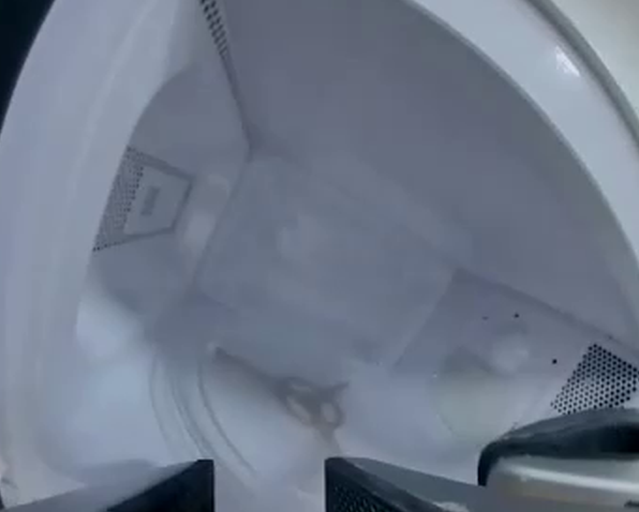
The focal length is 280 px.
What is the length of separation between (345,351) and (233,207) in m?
0.211

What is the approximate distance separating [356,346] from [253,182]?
0.223 metres

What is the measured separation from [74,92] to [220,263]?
10.41 inches

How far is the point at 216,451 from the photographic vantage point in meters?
0.123

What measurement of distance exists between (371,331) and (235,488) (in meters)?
0.254

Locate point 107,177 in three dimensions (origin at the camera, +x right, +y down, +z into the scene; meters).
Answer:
(-0.054, -0.023, 0.063)

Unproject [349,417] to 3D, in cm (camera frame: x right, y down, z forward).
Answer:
(3.1, 14.1, 22.7)

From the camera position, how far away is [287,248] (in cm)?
31.2

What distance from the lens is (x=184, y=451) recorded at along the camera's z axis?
11.0 cm

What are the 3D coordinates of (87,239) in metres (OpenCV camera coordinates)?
(-0.062, -0.007, 0.062)

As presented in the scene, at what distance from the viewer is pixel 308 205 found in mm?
306

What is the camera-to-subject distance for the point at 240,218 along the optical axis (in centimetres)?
29.8

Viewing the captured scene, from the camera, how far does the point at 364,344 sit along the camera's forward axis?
13.36 inches

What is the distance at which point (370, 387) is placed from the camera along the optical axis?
11.60 inches

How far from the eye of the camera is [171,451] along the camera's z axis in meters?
0.106

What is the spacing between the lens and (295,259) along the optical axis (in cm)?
31.5
